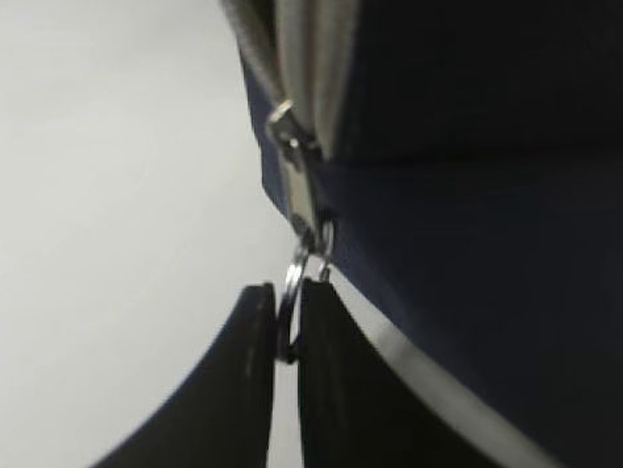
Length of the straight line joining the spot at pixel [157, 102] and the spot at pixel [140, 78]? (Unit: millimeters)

20 millimeters

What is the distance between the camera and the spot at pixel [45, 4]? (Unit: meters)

0.316 meters

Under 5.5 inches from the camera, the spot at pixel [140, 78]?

no

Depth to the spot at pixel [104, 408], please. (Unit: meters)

0.175 meters

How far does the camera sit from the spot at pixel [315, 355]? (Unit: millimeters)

93 millimeters

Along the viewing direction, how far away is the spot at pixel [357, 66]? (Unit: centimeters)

6.6 centimeters

